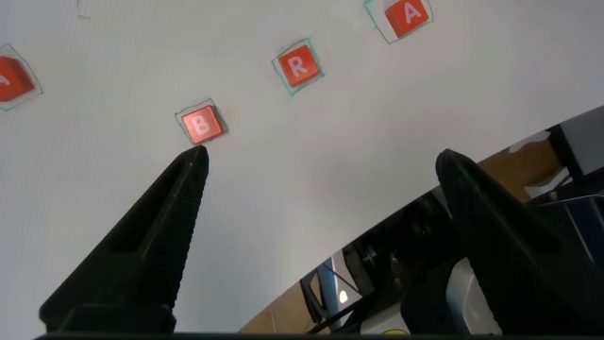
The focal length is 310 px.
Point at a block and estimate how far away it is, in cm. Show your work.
Pixel: (15, 81)
Edges: (16, 60), (16, 96)
Size in the image = 96 - 60 = 36 px
Physical size ~ 3.3 cm
Distance = focal length * physical size / size in the image = 310 * 3.3 / 36 = 28.4 cm
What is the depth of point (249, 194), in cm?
31.7
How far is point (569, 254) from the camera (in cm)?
7.6
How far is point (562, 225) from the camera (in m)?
0.36
